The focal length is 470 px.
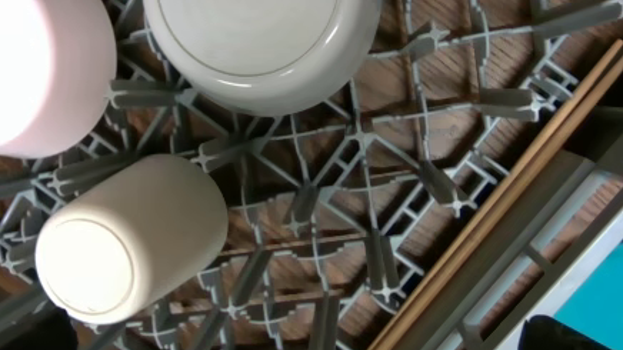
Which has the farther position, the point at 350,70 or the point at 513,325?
the point at 350,70

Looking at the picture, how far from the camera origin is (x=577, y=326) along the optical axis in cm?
30.7

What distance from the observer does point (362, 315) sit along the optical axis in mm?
316

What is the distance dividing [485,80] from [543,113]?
0.042 metres

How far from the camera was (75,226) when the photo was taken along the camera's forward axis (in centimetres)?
19.7

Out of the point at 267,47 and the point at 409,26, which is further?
the point at 409,26

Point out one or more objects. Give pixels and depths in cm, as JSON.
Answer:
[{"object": "pale bowls", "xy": [262, 5], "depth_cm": 19.9}]

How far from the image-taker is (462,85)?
0.286 meters

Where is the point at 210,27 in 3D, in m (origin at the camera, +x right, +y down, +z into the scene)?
(-0.044, -0.065, 0.202)

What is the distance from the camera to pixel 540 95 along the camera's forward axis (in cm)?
27.9

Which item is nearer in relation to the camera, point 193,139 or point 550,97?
point 550,97

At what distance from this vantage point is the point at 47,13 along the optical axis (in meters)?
0.213

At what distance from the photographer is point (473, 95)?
28.5cm

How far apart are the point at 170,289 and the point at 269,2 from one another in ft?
0.469

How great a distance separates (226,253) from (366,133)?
12.2 centimetres

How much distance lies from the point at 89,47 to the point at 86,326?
0.203m

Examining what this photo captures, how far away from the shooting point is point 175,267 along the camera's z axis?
8.76 inches

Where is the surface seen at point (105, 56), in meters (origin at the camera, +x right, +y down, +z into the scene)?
(-0.112, -0.065, 0.248)
